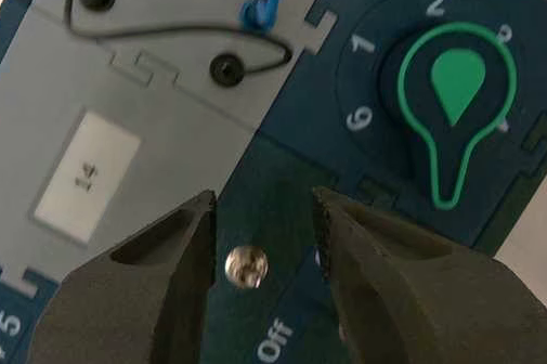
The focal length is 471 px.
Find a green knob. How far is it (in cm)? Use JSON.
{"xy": [457, 87], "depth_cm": 16.1}
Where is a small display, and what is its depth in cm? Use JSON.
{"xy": [89, 179], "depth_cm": 18.7}
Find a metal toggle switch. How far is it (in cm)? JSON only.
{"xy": [247, 266], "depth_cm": 19.0}
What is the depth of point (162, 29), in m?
0.180
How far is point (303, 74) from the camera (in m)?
0.182
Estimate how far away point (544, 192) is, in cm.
27.9
